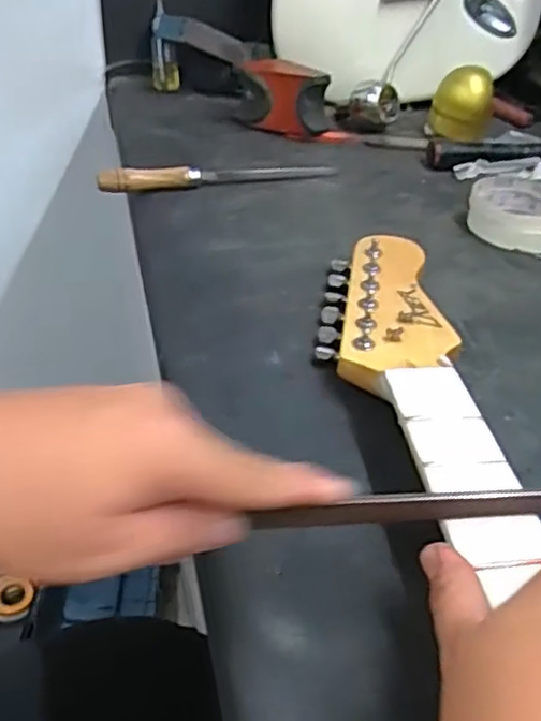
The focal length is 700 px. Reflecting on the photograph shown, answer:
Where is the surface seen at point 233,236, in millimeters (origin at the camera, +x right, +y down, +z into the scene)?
(-31, -105, 607)

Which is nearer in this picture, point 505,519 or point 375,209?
point 505,519

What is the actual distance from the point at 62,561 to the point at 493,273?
45.4 centimetres

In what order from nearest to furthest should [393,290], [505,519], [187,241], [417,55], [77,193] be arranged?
[505,519]
[393,290]
[187,241]
[417,55]
[77,193]

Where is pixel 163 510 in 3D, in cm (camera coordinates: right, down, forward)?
(-4.1, 5.8, 27.1)

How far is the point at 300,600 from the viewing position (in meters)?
0.320

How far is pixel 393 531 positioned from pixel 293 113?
21.69 inches

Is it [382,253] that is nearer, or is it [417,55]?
[382,253]

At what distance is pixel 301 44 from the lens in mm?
873

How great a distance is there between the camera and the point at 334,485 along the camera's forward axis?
0.998ft

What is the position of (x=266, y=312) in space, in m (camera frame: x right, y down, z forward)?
(-0.003, -0.035, 0.521)

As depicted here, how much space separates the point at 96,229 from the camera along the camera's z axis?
108.0 centimetres

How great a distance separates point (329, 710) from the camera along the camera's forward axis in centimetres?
28.0

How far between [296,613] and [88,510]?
12.0 cm

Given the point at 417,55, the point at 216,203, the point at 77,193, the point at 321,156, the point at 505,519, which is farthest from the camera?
the point at 77,193

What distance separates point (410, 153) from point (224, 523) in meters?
0.586

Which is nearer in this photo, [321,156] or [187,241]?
[187,241]

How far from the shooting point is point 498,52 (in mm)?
874

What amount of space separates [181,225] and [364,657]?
0.419 m

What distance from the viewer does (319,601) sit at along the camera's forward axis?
1.052ft

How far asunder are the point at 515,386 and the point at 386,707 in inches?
9.59

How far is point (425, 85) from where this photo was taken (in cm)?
86.4

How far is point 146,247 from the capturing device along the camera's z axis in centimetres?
58.7
